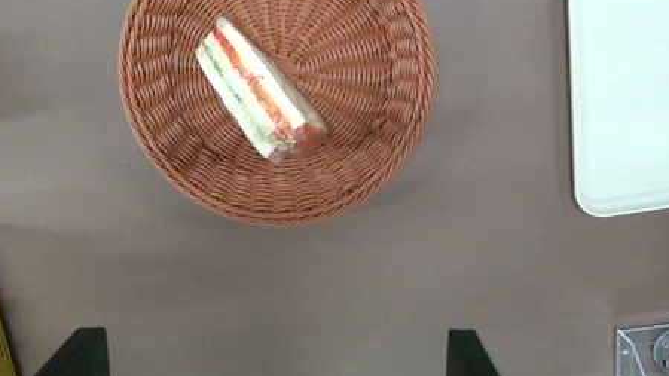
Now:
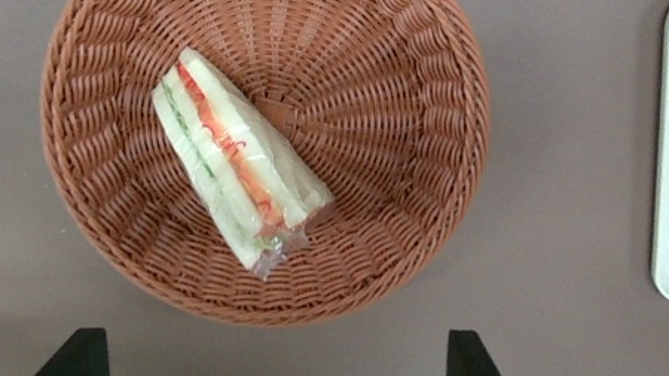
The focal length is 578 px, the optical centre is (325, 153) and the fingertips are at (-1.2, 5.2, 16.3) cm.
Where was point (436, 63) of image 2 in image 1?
[398, 26]
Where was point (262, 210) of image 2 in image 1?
[275, 117]
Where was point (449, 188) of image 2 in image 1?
[410, 117]
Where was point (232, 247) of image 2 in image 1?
[254, 147]
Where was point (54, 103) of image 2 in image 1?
[128, 55]
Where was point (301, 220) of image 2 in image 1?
[301, 124]
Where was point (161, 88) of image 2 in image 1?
[202, 46]
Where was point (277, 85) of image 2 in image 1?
[285, 44]
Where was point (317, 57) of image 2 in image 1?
[313, 24]
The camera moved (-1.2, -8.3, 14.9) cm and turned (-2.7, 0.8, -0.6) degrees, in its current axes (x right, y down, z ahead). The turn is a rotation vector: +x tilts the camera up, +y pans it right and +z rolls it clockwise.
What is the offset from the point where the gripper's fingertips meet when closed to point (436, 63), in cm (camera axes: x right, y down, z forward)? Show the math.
Same point in image 1: (398, 26)
Lens distortion: small
Without the rotation = (398, 26) rotated by (2.7, -0.8, 0.6) degrees = (392, -2)
Disparity in y = -2 − 63 = -65 px
Pixels from centre = -2 − 153 = -155 px
Depth = (focal length × move down − pixels from centre × move ahead) / disparity = (578 × (-8.3) − (-155) × 14.9) / (-65) = (-4797.4 − (-2309.5)) / (-65) = -2487.9 / (-65) = 38.3 cm
Right of the camera = (x − centre x) × depth / focal length = (436 − 325) × 38.3 / 578 = 7.4 cm
Down from the camera = (y − centre y) × depth / focal length = (63 − 153) × 38.3 / 578 = -6.0 cm
From the fingertips = (right, down, depth) − fingertips = (7.4, -6.0, 38.3) − (-1.2, 5.2, 16.3) = (8.6, -11.2, 22.0) cm
Between the fingers? no
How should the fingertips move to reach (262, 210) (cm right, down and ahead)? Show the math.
Same point in image 1: (275, 117)
Lens distortion: small
Without the rotation = (275, 117) rotated by (2.7, -0.8, 0.6) degrees = (267, 89)
Disparity in y = 89 − 210 = -121 px
Pixels from centre = 89 − 153 = -64 px
Depth = (focal length × move down − pixels from centre × move ahead) / disparity = (578 × (-8.3) − (-64) × 14.9) / (-121) = (-4797.4 − (-953.6)) / (-121) = -3843.8 / (-121) = 31.8 cm
Right of the camera = (x − centre x) × depth / focal length = (262 − 325) × 31.8 / 578 = -3.5 cm
Down from the camera = (y − centre y) × depth / focal length = (210 − 153) × 31.8 / 578 = 3.1 cm
From the fingertips = (right, down, depth) − fingertips = (-3.5, 3.1, 31.8) − (-1.2, 5.2, 16.3) = (-2.3, -2.1, 15.5) cm
Between the fingers? no
